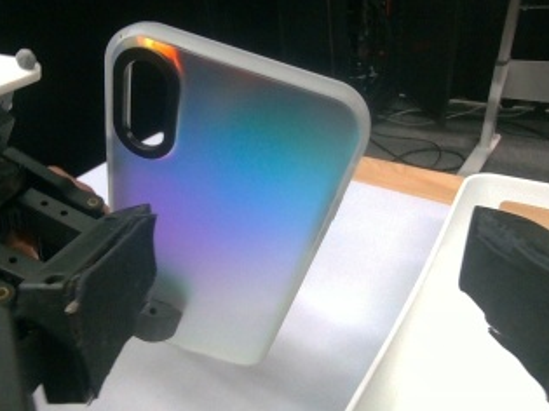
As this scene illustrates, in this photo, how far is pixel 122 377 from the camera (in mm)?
313

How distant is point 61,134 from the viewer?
1184 mm

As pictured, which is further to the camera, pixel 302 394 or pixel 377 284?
pixel 377 284

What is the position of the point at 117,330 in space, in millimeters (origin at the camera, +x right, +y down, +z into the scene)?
(-31, 25, 75)

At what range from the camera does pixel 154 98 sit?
1.455m

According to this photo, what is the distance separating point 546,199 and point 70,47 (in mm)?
1276

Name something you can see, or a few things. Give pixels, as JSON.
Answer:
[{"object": "case", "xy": [250, 197]}]

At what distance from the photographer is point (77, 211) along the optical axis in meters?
0.187

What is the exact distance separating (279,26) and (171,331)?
158.6 centimetres

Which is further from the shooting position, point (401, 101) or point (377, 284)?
point (401, 101)

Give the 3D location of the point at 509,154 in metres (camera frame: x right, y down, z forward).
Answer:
(1.017, -0.223, 1.639)

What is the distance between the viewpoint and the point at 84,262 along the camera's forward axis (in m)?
0.066

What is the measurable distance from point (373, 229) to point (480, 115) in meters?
1.863

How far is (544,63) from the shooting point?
138.6cm

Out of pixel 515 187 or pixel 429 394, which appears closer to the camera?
pixel 429 394

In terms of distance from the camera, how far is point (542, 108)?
73.41 inches

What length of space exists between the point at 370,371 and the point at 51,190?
18.4 cm

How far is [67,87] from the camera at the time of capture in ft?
3.809
